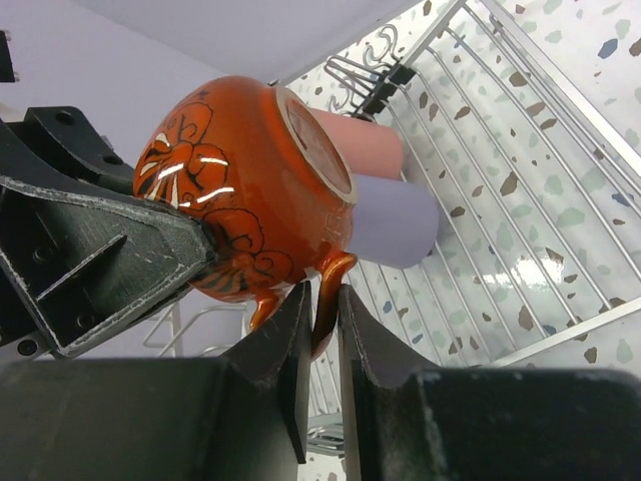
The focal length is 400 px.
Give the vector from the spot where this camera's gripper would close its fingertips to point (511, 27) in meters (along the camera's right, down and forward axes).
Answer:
(0.134, -0.176, 0.132)

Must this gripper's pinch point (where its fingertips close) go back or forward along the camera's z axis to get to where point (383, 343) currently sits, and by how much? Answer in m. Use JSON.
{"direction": "back", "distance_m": 0.060}

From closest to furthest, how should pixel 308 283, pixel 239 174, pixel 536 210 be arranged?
pixel 239 174 → pixel 308 283 → pixel 536 210

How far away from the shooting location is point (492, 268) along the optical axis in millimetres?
370

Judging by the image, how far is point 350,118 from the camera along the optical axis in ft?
1.284

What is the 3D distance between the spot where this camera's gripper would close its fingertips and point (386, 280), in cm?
32.6

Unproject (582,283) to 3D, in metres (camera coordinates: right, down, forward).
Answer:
(0.202, 0.029, 0.311)

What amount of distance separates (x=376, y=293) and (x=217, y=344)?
15.16 inches

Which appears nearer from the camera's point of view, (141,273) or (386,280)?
(141,273)

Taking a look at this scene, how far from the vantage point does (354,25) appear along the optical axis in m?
0.581

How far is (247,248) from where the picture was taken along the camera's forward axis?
12.3 cm

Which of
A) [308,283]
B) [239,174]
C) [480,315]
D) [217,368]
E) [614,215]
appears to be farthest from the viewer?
[480,315]

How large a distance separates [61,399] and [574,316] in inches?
13.54

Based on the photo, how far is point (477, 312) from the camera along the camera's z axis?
375 mm

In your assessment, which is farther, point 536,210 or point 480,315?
point 480,315

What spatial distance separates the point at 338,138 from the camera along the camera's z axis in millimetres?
368

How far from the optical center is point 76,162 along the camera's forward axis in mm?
155

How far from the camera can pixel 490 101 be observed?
0.393 metres

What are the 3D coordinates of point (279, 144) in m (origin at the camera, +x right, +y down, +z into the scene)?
(-0.015, -0.031, 0.120)

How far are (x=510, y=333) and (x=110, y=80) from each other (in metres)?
0.674

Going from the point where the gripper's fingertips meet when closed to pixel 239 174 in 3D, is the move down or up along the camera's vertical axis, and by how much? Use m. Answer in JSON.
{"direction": "up", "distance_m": 0.039}

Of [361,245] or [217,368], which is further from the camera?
[361,245]

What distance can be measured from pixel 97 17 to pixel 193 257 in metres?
0.699

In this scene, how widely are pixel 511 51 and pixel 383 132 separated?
0.481ft

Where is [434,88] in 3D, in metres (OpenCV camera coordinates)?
(0.121, -0.181, 0.450)

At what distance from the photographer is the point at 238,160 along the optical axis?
0.116 m

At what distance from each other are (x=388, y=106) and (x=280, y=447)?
429mm
